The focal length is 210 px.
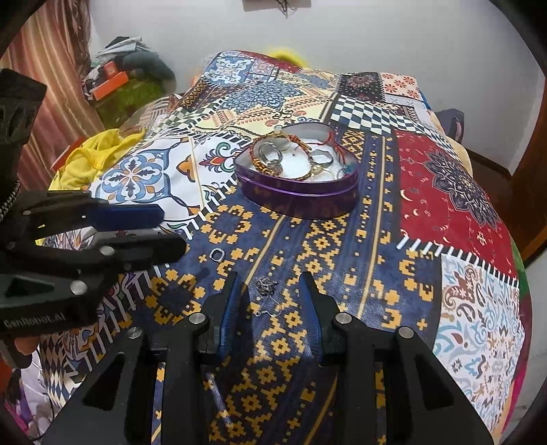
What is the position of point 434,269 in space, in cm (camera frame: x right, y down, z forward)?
(11.1, 2.9, 10.6)

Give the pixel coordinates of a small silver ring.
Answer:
[218,254]

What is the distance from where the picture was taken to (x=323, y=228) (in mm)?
147

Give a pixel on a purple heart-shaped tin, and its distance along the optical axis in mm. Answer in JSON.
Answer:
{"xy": [297, 195], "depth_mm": 142}

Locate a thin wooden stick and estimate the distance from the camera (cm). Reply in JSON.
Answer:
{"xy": [197, 171], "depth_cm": 21.1}

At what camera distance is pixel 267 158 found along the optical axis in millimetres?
170

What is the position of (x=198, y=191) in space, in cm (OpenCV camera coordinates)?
(-6.7, -3.4, 19.5)

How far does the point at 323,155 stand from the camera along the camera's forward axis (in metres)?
0.175

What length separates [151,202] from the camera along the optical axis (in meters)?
0.177

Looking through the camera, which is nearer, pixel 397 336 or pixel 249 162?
pixel 397 336

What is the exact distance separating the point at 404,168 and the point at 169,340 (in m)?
0.225

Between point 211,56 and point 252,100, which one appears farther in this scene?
point 211,56

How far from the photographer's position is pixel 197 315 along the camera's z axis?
77 mm

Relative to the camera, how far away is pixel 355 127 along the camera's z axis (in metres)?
0.233

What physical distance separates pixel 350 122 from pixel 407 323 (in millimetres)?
240

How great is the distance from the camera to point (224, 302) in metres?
0.089

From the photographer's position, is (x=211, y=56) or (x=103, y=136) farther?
(x=211, y=56)

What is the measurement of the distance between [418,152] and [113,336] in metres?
0.326

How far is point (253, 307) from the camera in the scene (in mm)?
120

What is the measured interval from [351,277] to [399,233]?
0.052 meters

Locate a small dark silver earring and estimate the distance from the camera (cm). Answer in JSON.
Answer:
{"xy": [267, 287], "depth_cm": 12.7}
